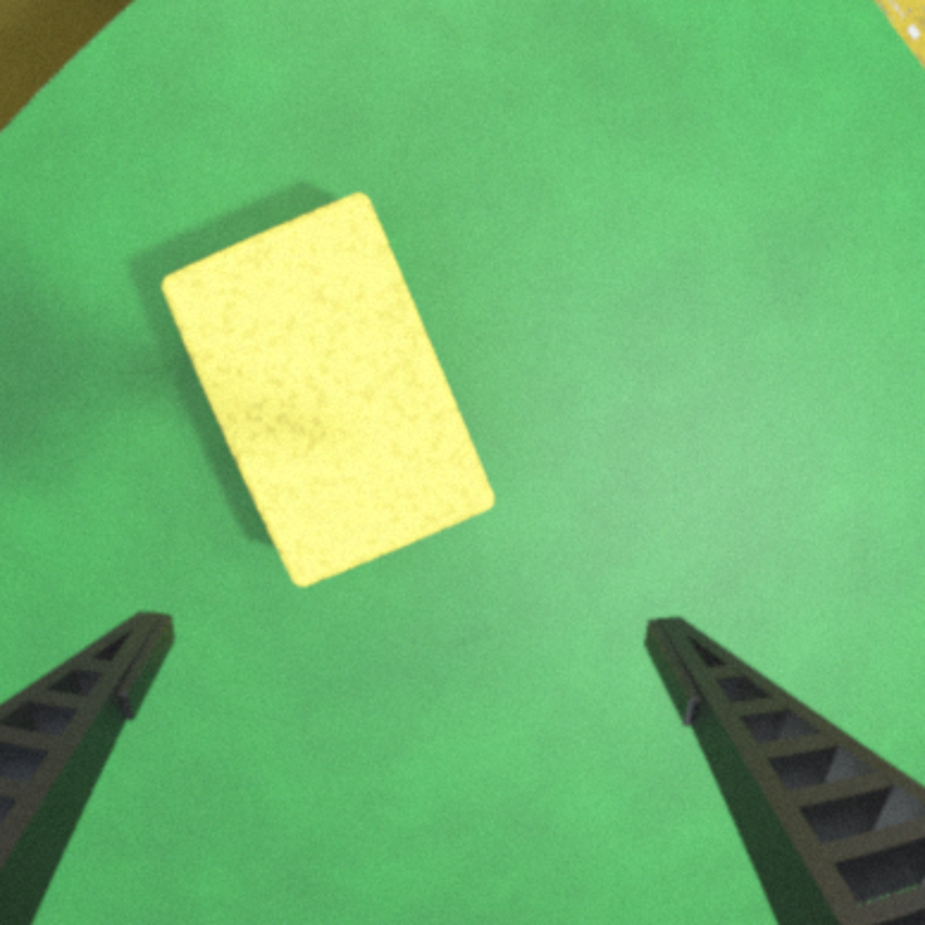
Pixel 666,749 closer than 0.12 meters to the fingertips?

no

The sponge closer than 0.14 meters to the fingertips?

yes

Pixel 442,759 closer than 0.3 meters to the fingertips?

yes

